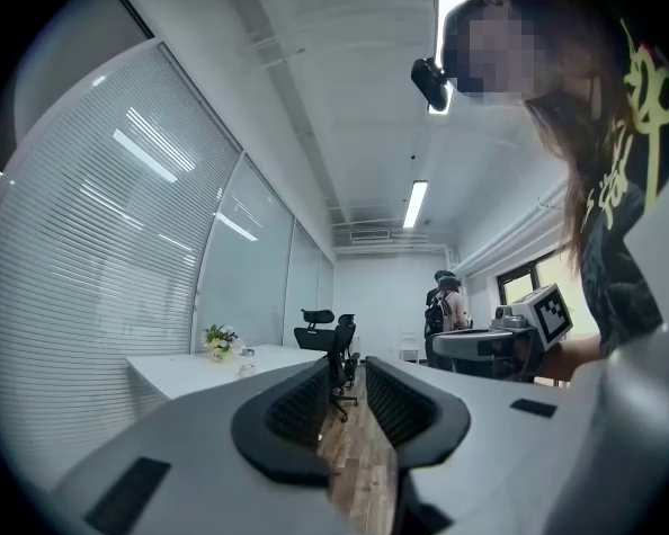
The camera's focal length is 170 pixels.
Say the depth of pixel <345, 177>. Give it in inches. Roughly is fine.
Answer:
110 in
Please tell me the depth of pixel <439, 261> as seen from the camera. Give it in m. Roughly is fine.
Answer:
3.84 m
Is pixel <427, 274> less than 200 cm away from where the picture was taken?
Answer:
no
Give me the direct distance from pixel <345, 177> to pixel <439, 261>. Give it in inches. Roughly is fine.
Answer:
120 in
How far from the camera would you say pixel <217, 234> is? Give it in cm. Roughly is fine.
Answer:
105 cm
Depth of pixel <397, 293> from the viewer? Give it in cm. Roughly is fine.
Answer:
382 cm
